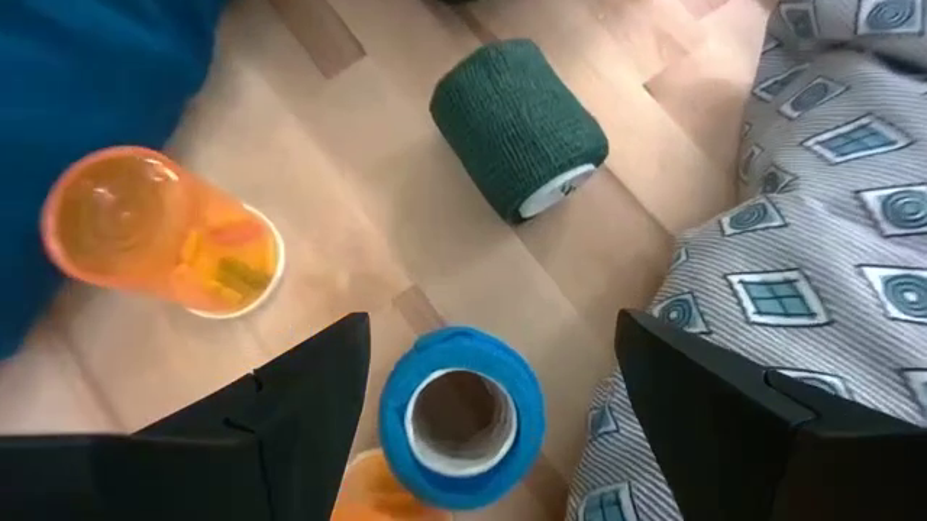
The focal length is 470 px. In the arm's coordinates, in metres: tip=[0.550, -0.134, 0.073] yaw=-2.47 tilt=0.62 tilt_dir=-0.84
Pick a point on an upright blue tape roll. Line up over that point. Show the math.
Upright blue tape roll: at (461, 417)
Where the gripper would land: (499, 353)
Gap right in the image ≈ -0.014 m
Gap up in the image ≈ -0.022 m
Image right, in the arm's axes = (cos(yaw), sin(yaw)) = (cos(-2.47), sin(-2.47)) = (-0.783, -0.622)
Image up, in the arm's axes = (-sin(yaw), cos(yaw)) = (0.622, -0.783)
Move = gap right · image right + gap up · image up = -0.014 · (-0.783, -0.622) + (-0.022) · (0.622, -0.783) = (-0.003, 0.026) m
Goal = tip + move = (0.550, -0.134) + (-0.003, 0.026) = (0.547, -0.108) m
Length of the move = √((-0.003)² + 0.026²) = 0.026 m
Already lined up (within 0.02 m)? 0.026 ≥ 0.02, so no
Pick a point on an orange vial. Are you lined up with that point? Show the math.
Orange vial: at (161, 233)
Where the gripper would land: (499, 353)
Gap right in the image ≈ -0.099 m
Gap up in the image ≈ 0.031 m
Image right, in the arm's axes = (cos(yaw), sin(yaw)) = (cos(-2.47), sin(-2.47)) = (-0.783, -0.622)
Image up, in the arm's axes = (-sin(yaw), cos(yaw)) = (0.622, -0.783)
Move = gap right · image right + gap up · image up = -0.099 · (-0.783, -0.622) + 0.031 · (0.622, -0.783) = (0.097, 0.037) m
Goal = tip + move = (0.550, -0.134) + (0.097, 0.037) = (0.647, -0.097) m
Length of the move = √(0.097² + 0.037²) = 0.104 m
Lined up (within 0.02 m)? 0.104 ≥ 0.02, so no
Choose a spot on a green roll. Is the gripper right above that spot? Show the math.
Green roll: at (517, 128)
Where the gripper would land: (499, 353)
Gap right in the image ≈ 0.006 m
Gap up in the image ≈ 0.072 m
Image right, in the arm's axes = (cos(yaw), sin(yaw)) = (cos(-2.47), sin(-2.47)) = (-0.783, -0.622)
Image up, in the arm's axes = (-sin(yaw), cos(yaw)) = (0.622, -0.783)
Move = gap right · image right + gap up · image up = 0.006 · (-0.783, -0.622) + 0.072 · (0.622, -0.783) = (0.040, -0.060) m
Goal = tip + move = (0.550, -0.134) + (0.040, -0.060) = (0.590, -0.194) m
Length of the move = √(0.040² + (-0.060)²) = 0.072 m
Lined up (within 0.02 m)? 0.072 ≥ 0.02, so no
